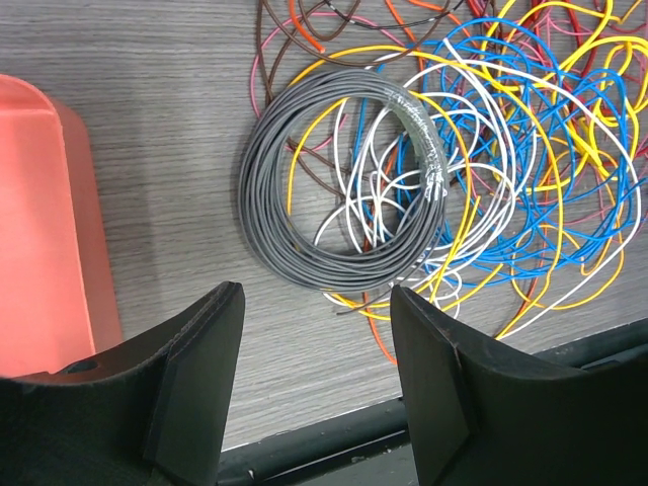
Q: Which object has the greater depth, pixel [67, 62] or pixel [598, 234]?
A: pixel [598, 234]
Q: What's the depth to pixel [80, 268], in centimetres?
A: 13.6
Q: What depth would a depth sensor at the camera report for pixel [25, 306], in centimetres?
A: 18.2
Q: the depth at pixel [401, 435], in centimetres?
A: 30.2
